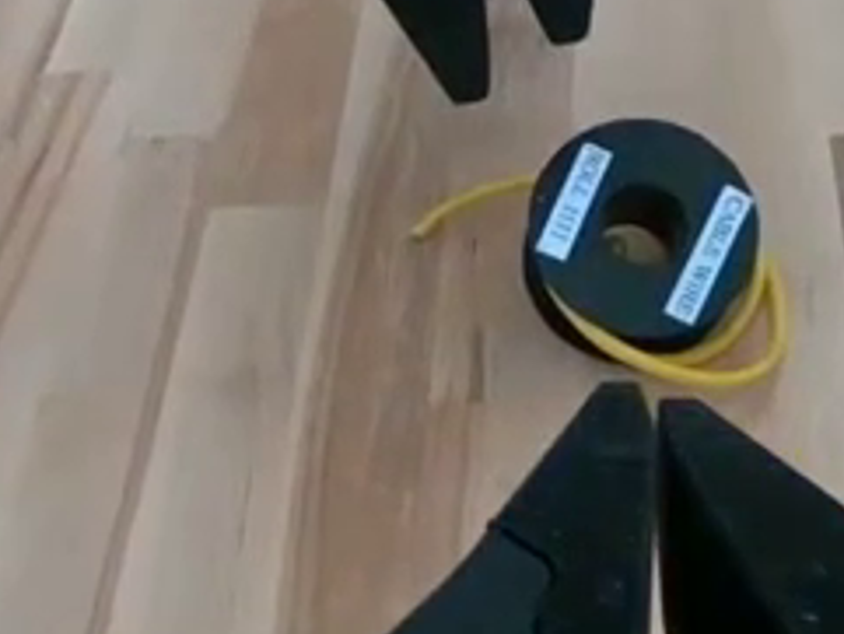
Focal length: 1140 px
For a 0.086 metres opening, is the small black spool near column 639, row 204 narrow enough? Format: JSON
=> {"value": true}
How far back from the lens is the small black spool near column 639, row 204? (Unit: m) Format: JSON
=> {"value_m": 0.343}
